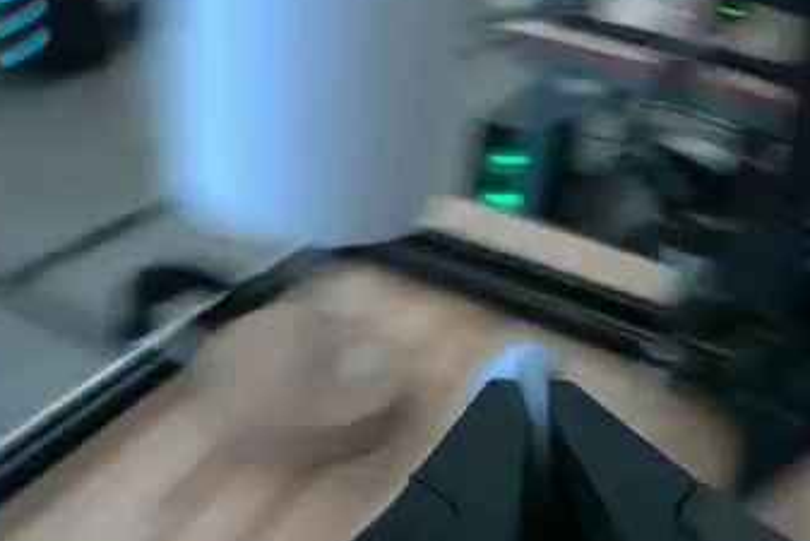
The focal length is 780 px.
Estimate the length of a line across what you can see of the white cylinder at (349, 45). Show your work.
Real size ≈ 14.6 cm
Edge pixels: (161, 42), (454, 48)
Size in the image = √((454 − 161)² + (48 − 42)²) = 293 px
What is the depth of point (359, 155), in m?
0.397
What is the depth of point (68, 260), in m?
2.152
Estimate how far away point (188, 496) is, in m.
0.468
